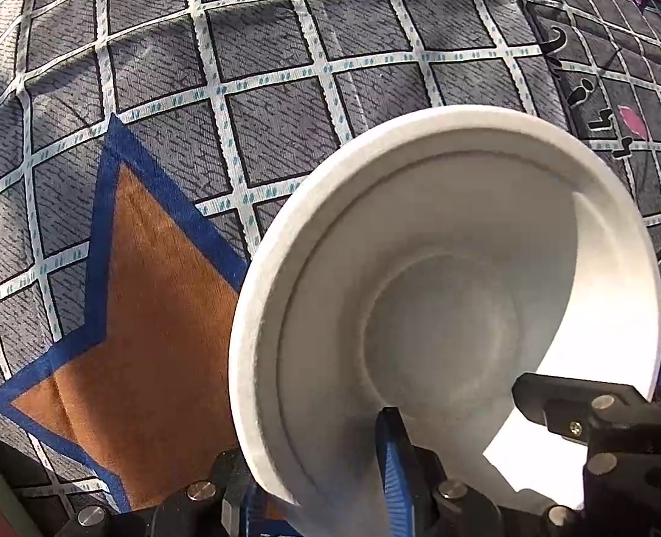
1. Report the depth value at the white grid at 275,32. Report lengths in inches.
About 6.4 inches
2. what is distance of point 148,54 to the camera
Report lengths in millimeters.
About 152 millimeters
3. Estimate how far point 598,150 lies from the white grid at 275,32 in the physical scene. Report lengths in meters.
About 0.204 meters
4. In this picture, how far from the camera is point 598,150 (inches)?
About 7.4 inches
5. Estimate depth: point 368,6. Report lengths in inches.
About 6.6 inches
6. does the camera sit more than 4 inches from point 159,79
Yes
